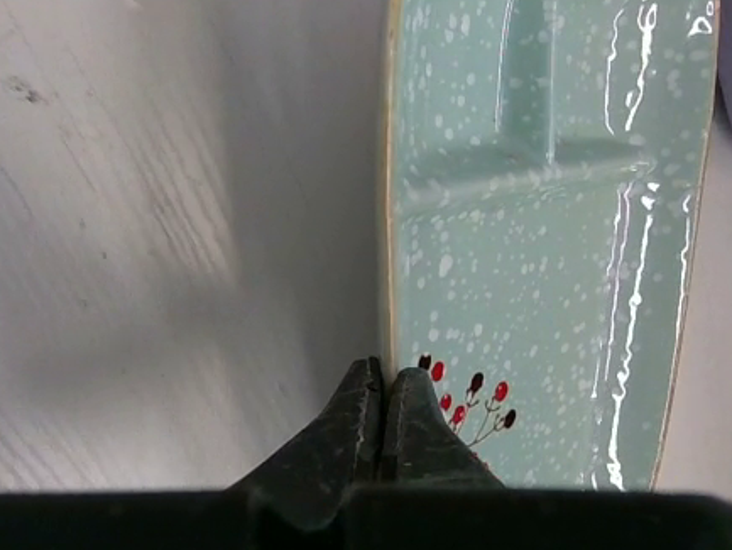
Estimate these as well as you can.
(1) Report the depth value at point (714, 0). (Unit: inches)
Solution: Around 7.2 in.
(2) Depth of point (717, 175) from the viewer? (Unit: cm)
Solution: I'd say 25.1 cm.
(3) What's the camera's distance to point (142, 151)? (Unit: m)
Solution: I'd say 0.154 m.
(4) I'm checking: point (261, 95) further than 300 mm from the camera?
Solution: No
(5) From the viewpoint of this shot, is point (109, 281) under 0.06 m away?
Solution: No
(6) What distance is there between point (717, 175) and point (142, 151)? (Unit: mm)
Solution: Close to 212 mm.
